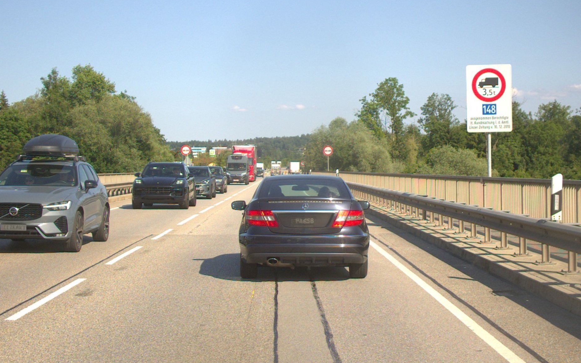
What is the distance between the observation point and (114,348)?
9.08 m

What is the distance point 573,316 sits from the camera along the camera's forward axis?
10950mm

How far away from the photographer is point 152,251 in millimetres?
19441

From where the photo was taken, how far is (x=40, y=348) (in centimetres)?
903

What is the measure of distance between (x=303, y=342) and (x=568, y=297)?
11.1 feet

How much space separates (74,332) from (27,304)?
2.16 m

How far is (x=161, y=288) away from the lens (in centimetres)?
1359

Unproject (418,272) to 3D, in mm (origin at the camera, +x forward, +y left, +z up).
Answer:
(15596, -1861, -1317)

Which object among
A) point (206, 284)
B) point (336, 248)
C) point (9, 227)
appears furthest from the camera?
point (9, 227)

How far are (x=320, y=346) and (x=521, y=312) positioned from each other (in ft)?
10.1

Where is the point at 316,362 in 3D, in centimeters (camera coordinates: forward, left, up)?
(853, -20, -142)

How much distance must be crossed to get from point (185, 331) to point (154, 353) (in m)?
1.19

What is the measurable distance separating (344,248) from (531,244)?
388 cm

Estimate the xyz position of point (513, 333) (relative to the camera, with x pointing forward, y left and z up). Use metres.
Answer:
(9.98, -2.07, -1.40)

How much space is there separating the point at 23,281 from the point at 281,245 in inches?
147

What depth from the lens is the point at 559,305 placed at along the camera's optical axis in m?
11.6

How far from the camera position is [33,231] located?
18.0 meters

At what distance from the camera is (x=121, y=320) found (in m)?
10.9

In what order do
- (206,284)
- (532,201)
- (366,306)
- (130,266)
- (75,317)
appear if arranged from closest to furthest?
(75,317) < (366,306) < (206,284) < (130,266) < (532,201)

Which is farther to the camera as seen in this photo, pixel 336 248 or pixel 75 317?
pixel 336 248

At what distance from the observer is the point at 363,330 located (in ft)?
33.7

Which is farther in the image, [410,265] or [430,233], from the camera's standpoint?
[430,233]

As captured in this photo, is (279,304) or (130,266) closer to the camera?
(279,304)
